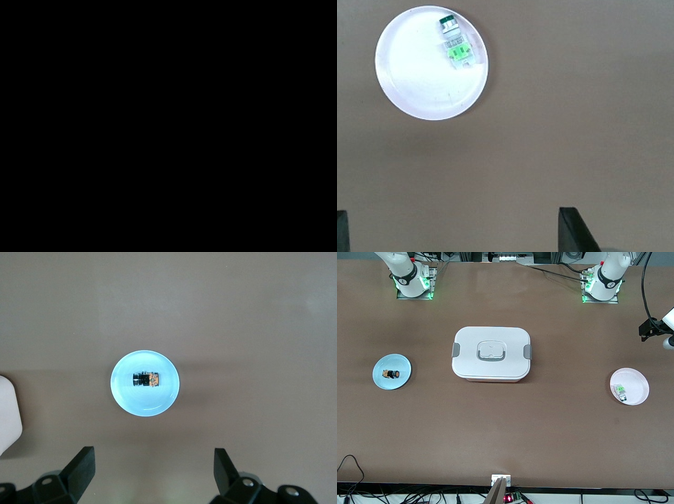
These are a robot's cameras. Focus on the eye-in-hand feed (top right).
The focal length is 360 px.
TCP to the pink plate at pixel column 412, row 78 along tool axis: 43 cm
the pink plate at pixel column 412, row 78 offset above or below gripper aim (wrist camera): up: 3 cm
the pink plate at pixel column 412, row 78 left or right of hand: left
